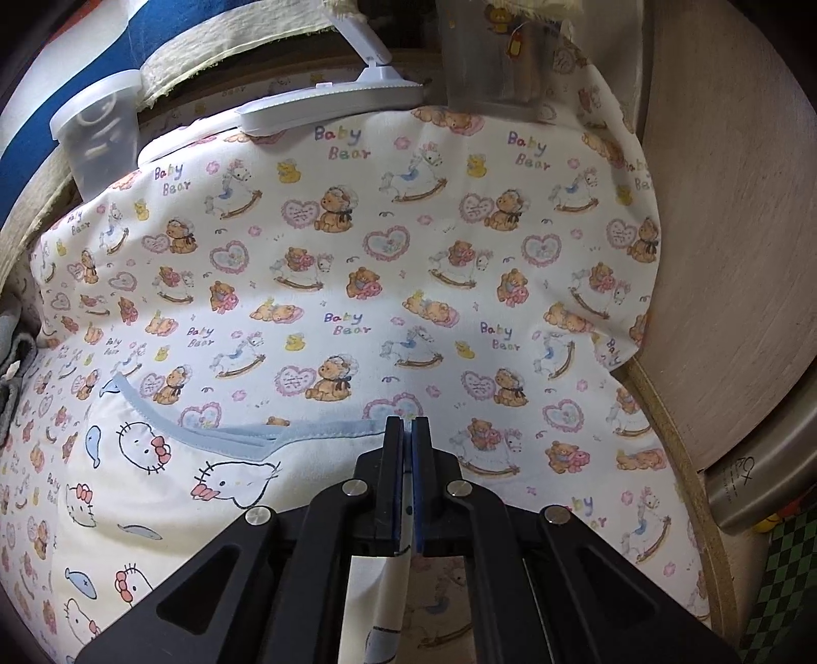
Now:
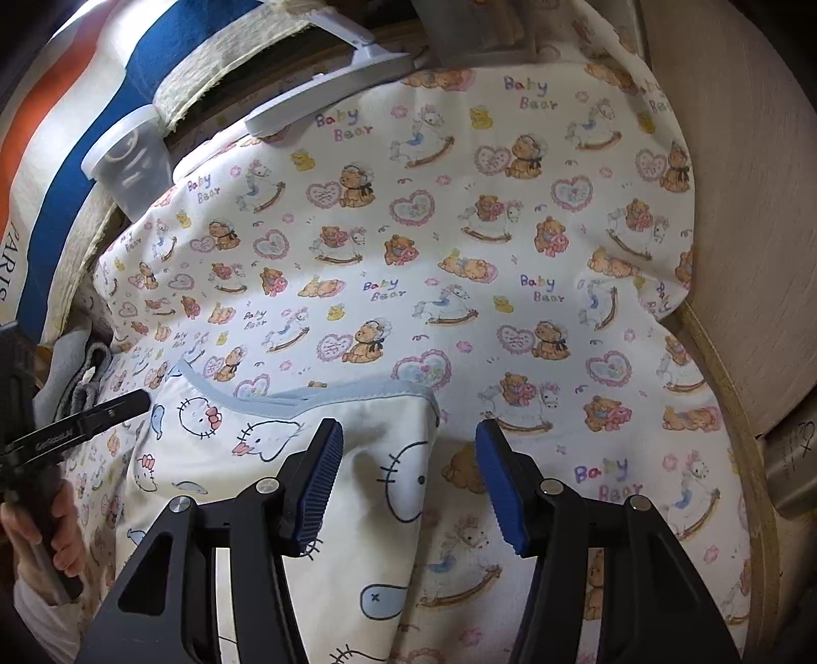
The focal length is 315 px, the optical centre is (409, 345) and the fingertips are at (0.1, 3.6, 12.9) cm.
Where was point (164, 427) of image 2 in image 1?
[102, 454]
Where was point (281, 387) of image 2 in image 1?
[235, 420]
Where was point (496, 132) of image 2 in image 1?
[486, 181]
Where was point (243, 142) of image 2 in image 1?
[226, 136]
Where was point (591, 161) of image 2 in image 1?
[565, 222]
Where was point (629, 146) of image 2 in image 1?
[603, 214]
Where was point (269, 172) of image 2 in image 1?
[248, 177]
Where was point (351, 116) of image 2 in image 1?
[352, 136]
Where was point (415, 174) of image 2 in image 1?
[398, 209]
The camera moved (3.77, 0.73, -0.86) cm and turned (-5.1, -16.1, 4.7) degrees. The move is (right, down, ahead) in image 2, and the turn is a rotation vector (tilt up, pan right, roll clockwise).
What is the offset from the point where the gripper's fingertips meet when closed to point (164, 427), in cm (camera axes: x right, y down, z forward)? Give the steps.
Match in image 1: (102, 454)
Lens distortion: too large to triangulate
Depth by eye ≈ 17.7 cm
Right of the camera ≈ -18.3 cm
Down from the camera ≈ 6.2 cm
From the fingertips = (right, down, depth) − fingertips = (-18.3, 6.2, 17.7) − (0.1, 3.6, 12.9) = (-18.4, 2.6, 4.8) cm
Between the fingers? no
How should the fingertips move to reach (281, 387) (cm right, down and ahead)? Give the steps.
Match in image 1: (235, 420)
Lens distortion: too large to triangulate
Depth by eye ≈ 21.2 cm
Right of the camera ≈ -9.2 cm
Down from the camera ≈ 3.0 cm
From the fingertips = (right, down, depth) − fingertips = (-9.2, 3.0, 21.2) − (0.1, 3.6, 12.9) = (-9.3, -0.6, 8.3) cm
Between the fingers? no
